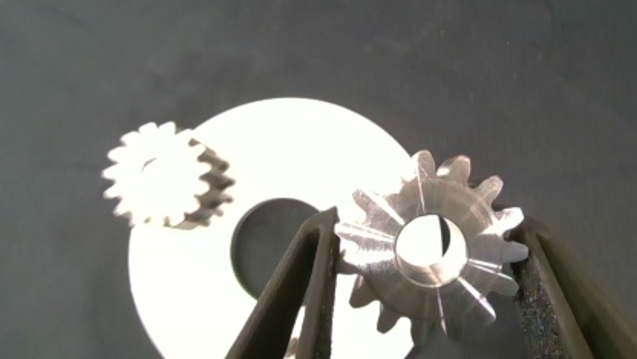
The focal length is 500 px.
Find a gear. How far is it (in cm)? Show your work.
Pixel: (432, 290)
Edges: (351, 302), (495, 211)
Apparent span = √((495 - 351)² + (302 - 211)²) = 170 px
Physical span ≈ 3.6 cm
Depth = focal length × physical span / apparent span = 500 × 3.6 / 170 = 10.6 cm
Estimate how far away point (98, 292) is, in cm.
23.2
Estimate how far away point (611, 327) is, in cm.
8.9
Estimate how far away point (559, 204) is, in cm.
22.9
